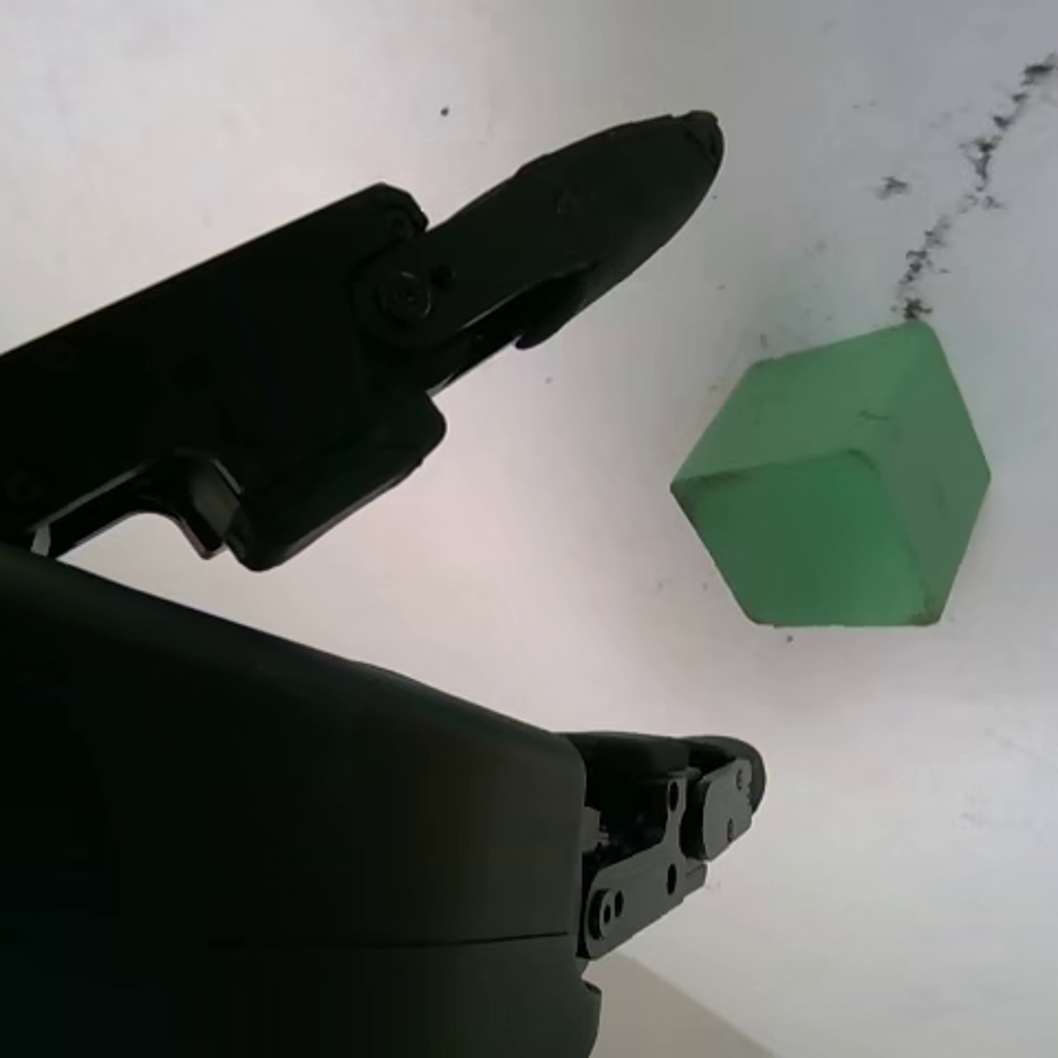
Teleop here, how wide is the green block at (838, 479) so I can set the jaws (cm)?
Around 6.9 centimetres.
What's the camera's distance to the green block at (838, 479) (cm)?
Around 17.2 centimetres.
